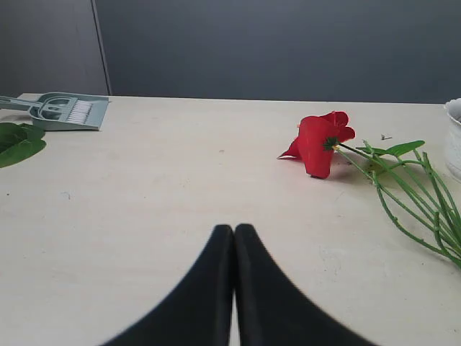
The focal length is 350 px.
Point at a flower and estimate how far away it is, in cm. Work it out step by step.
Pixel: (320, 141)
Edges: (304, 164), (338, 111)
Apparent size = √((338 - 304)² + (164 - 111)²) = 63 px
Physical size ≈ 7.9 cm
Depth = focal length · physical size / apparent size = 350 · 7.9 / 63 = 43.9 cm
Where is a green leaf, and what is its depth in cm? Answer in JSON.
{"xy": [18, 141], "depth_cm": 50.8}
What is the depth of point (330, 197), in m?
0.423
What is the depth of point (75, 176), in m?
0.452
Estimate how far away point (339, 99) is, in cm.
89.9
